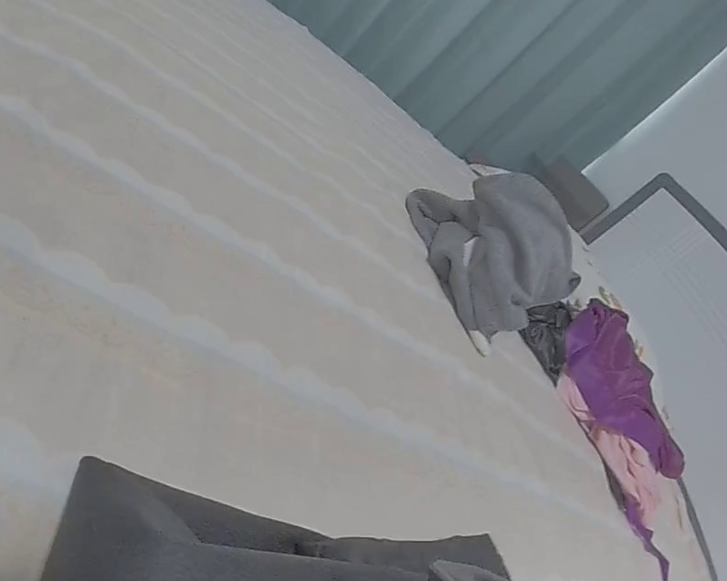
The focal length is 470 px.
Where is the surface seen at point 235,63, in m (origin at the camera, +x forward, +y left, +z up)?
(0.466, 0.122, 0.242)

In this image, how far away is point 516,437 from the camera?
1.236 ft

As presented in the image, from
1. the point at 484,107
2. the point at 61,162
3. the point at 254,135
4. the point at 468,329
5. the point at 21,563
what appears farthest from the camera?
the point at 484,107

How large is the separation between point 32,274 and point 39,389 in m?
0.046

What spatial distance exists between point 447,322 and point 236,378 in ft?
0.841

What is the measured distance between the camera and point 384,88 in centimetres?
155.0

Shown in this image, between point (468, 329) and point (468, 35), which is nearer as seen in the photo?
point (468, 329)

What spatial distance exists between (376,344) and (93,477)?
7.81 inches

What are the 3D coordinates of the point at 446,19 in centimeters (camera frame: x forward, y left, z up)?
(142.4, -29.1, 83.1)

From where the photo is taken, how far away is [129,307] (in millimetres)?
160

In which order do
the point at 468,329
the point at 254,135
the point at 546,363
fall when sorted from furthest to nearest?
the point at 546,363, the point at 468,329, the point at 254,135

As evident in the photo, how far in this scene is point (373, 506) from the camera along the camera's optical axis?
197 mm

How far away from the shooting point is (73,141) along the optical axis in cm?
19.5

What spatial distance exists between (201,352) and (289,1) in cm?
146.5

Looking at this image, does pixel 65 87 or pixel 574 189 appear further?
pixel 574 189

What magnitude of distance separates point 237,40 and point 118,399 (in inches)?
21.34

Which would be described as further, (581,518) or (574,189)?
(574,189)

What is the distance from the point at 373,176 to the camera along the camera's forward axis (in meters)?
0.532

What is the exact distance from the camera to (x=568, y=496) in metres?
0.400

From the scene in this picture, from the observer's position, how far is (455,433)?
29.7 cm

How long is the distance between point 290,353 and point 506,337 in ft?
1.209

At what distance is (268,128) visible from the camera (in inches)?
15.56

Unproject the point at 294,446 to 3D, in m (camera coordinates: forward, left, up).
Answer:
(0.182, 0.026, -0.062)
